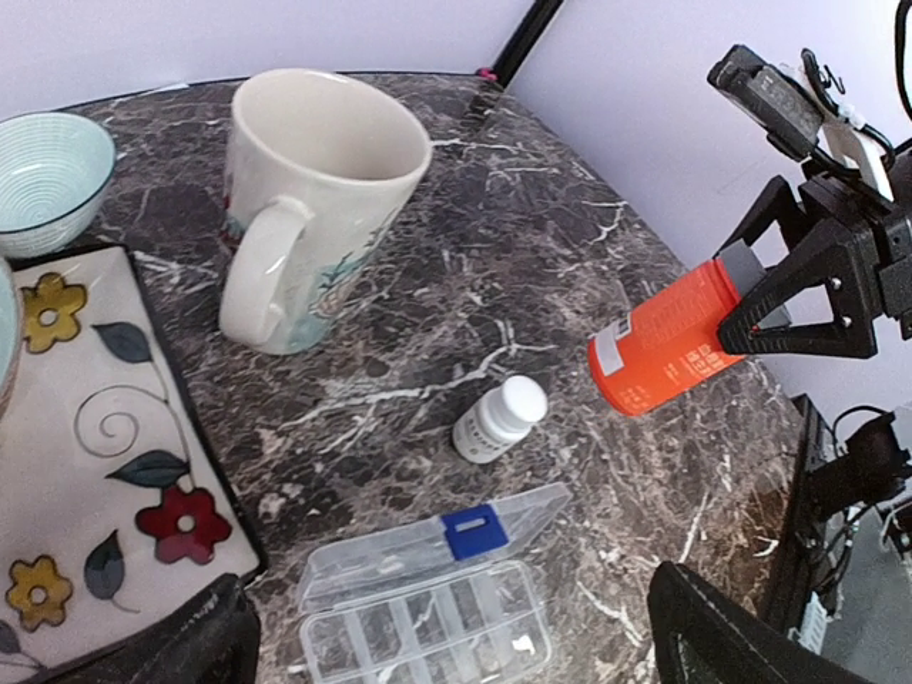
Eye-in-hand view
### Which side is the blue latch at (x=473, y=533) on compared to the orange bottle at (x=663, y=348) in the image, right or left?
left

### How should the gripper move laterally to back off from the floral tray at (x=121, y=516): to the right or to the left?
right

### Is the small white bottle at (x=505, y=413) farther than 11 cm from the gripper's fingertips by straight-line distance?
yep

### To head to the blue latch at (x=473, y=533), should the orange bottle at (x=663, y=348) move down or up in the image?
down

### Direction in the image for moving the floral tray at (x=121, y=516) to the small white bottle at (x=505, y=413)? Answer up or down.
up

